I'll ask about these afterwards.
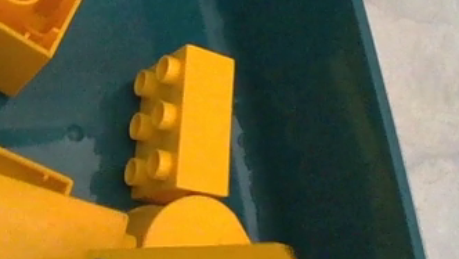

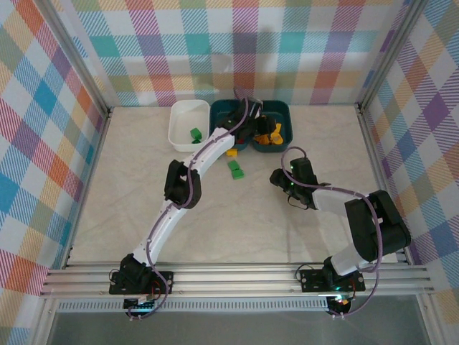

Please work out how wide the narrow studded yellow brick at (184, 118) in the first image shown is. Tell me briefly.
36 millimetres or so.
